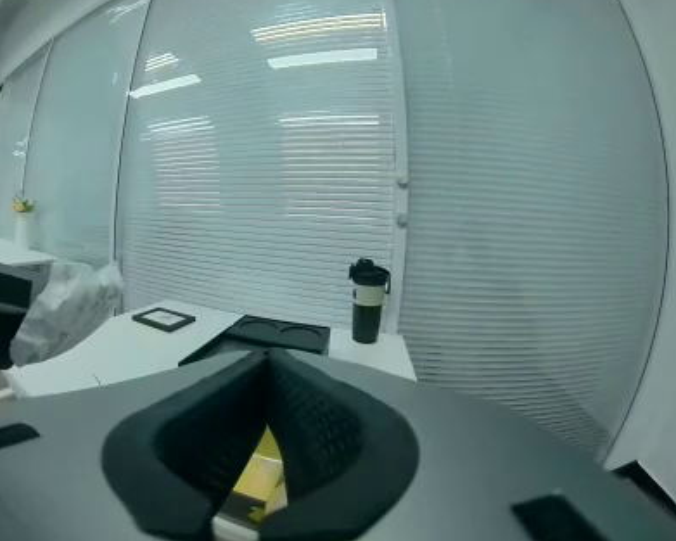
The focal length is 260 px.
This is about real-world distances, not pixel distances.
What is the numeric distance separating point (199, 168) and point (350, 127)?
1.634ft

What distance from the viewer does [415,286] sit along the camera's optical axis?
730mm

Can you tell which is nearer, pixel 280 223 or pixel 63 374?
pixel 63 374

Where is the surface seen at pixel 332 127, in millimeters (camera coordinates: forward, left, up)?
(674, 1, 403)

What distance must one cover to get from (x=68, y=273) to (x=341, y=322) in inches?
26.93

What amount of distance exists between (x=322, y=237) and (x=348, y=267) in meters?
0.109

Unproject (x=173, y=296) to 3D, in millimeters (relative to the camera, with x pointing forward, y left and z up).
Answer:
(803, 563, -110)

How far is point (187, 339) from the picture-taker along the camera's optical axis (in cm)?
55.4

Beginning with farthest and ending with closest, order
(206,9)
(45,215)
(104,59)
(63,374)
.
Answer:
(45,215), (104,59), (206,9), (63,374)

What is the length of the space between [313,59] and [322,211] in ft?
1.573

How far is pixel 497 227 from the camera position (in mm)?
684

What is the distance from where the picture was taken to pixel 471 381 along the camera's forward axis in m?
0.750

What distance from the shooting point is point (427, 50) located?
0.614 meters

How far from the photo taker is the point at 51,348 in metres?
0.110

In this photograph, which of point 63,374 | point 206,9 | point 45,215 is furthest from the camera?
point 45,215

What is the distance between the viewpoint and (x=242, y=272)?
763 mm

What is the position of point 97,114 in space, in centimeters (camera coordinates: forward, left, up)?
(71.4, 105.6, 67.3)

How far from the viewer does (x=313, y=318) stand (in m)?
0.767

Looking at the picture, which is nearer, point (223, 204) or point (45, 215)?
point (223, 204)

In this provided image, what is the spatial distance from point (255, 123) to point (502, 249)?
2.630 feet

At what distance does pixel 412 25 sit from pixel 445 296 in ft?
2.663

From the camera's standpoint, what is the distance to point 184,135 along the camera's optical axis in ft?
2.315
